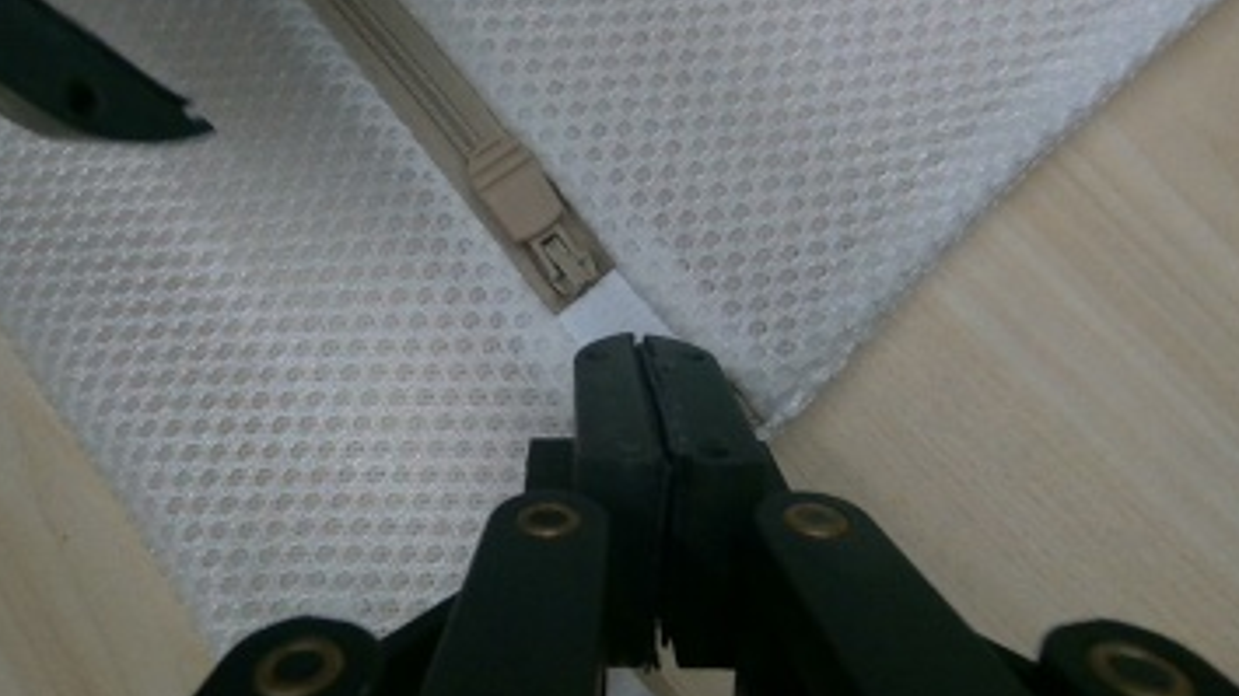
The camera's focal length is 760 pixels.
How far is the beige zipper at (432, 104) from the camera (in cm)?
13.0
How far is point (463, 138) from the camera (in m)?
0.129
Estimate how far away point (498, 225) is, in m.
0.125
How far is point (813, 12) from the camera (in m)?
0.129
